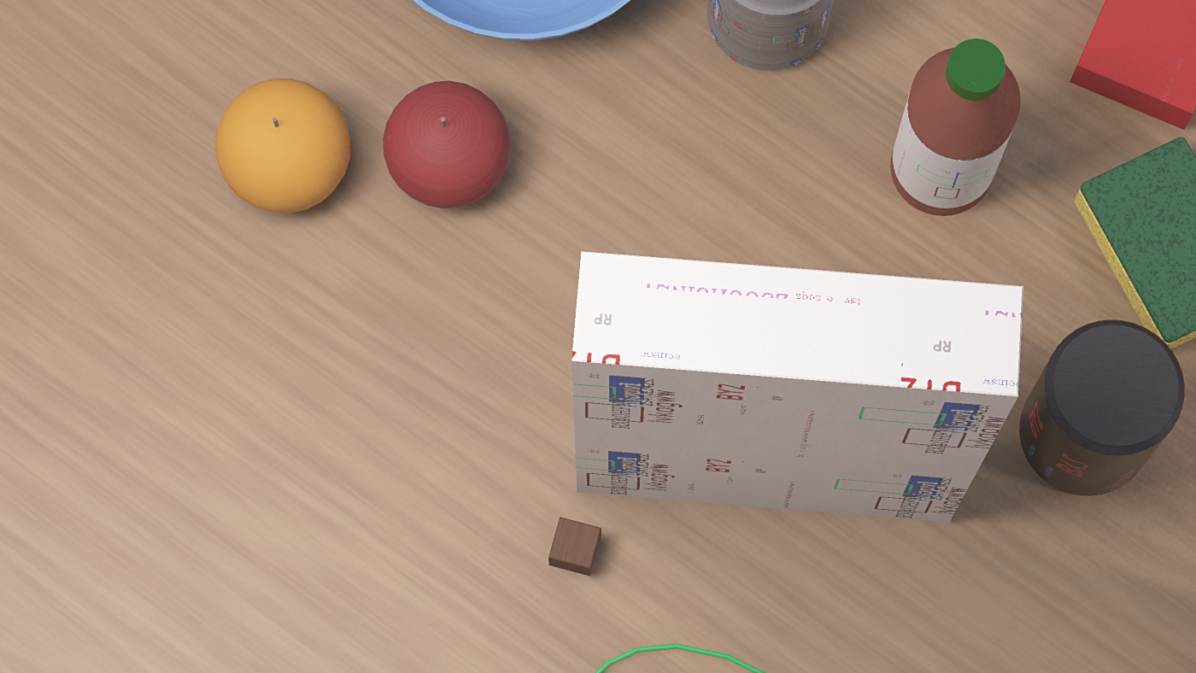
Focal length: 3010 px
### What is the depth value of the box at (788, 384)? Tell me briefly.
About 1.42 m.

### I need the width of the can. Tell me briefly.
Just about 0.07 m.

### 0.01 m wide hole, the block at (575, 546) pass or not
nope

